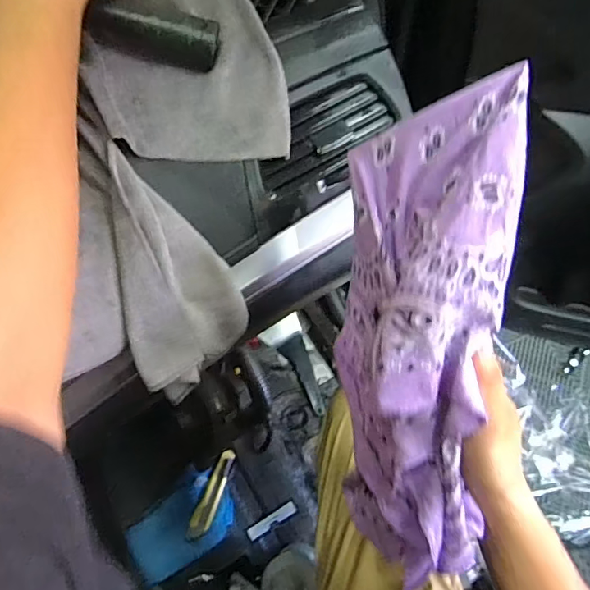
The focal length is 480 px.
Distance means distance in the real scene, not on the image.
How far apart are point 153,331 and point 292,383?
2.135 feet

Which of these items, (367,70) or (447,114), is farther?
(367,70)

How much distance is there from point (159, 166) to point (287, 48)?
139mm

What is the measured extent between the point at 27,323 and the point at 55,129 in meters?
0.11

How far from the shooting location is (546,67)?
471mm

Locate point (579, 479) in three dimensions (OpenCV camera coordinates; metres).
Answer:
(0.718, 0.465, 1.213)

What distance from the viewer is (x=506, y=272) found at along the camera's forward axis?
0.962 feet

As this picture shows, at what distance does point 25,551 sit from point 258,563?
79.8 centimetres

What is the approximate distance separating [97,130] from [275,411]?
732 mm

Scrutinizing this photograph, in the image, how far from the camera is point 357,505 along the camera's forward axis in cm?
39.9

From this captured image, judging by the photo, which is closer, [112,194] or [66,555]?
[66,555]

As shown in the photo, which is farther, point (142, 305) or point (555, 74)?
point (555, 74)

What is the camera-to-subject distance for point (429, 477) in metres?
0.33

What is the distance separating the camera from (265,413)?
2.765ft

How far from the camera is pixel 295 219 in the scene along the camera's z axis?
0.40 meters

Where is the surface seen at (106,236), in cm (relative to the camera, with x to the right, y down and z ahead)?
(-13.0, -4.0, 33.3)

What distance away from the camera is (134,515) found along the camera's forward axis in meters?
0.86

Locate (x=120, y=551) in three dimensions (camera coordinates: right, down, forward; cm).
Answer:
(-29.7, 43.7, 82.9)

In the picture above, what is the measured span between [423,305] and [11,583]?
9.20 inches

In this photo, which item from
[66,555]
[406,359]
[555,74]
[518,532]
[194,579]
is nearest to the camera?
[66,555]

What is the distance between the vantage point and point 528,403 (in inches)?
46.58

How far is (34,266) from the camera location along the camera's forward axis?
234 millimetres

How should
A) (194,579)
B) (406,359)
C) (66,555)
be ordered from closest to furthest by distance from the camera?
1. (66,555)
2. (406,359)
3. (194,579)
